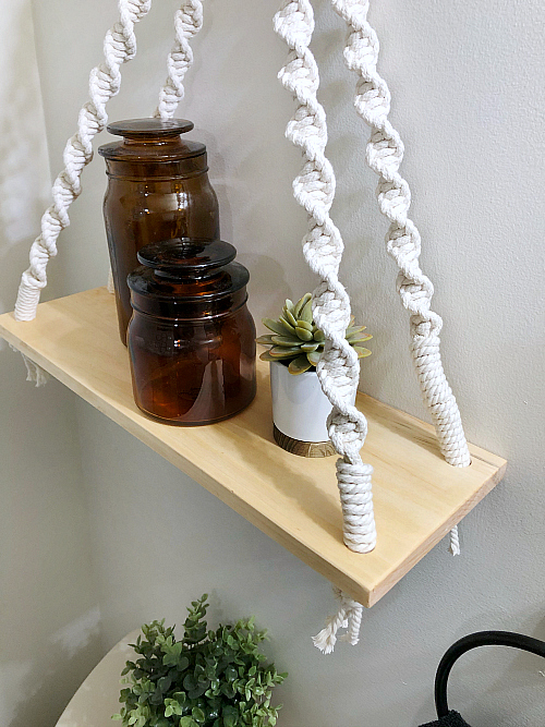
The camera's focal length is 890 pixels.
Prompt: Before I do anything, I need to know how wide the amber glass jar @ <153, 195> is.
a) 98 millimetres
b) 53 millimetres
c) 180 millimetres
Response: a

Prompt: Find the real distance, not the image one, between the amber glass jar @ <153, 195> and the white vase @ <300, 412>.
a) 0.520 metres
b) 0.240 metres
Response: b

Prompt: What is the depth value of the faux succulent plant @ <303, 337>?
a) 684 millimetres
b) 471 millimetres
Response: a

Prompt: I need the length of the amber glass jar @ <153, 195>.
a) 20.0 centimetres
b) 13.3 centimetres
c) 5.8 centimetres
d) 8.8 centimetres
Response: a

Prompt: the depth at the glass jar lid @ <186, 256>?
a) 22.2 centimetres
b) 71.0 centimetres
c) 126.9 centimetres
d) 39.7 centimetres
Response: b

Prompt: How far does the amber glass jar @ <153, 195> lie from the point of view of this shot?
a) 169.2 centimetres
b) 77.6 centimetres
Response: b

